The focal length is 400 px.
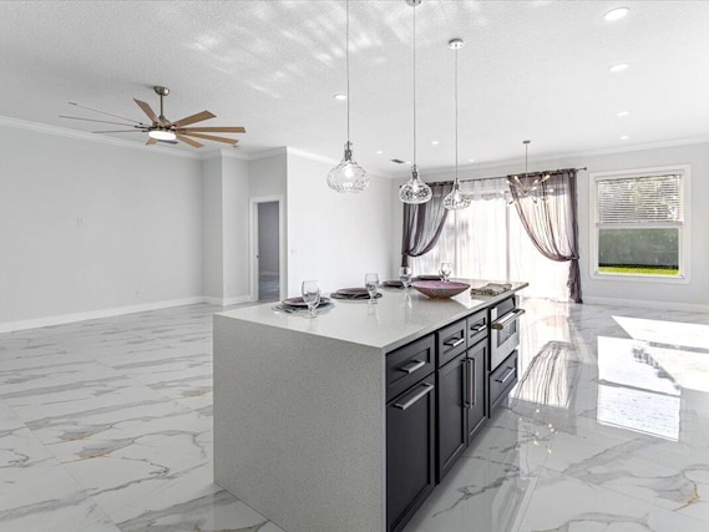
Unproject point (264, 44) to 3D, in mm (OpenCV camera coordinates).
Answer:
(-745, -1856, 3395)

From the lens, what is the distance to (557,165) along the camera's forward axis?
7.49 m

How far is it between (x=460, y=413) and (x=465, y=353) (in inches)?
12.1

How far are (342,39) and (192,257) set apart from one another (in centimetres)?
561

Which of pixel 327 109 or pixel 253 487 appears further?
pixel 327 109

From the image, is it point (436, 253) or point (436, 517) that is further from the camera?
point (436, 253)

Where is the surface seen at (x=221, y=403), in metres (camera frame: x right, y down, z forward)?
(-0.64, 0.66, 1.97)

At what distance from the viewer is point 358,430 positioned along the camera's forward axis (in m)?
1.46

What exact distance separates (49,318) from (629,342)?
770 cm

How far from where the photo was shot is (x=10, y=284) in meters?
5.60

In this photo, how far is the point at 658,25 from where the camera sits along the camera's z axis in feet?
9.72

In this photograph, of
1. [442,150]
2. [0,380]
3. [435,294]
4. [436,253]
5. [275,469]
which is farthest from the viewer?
[436,253]

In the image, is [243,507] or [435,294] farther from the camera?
[435,294]

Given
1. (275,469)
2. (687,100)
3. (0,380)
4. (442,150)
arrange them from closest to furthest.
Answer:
1. (275,469)
2. (0,380)
3. (687,100)
4. (442,150)

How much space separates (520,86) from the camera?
4.16 m

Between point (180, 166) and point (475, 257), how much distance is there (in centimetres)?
607

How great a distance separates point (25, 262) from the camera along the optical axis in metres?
5.72

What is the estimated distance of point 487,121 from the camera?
539cm

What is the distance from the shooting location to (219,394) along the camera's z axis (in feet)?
6.45

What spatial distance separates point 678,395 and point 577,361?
92 cm

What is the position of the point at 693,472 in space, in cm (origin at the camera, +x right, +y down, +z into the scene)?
(175, 107, 200)

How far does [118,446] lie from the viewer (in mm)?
2446

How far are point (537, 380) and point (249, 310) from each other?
2610mm
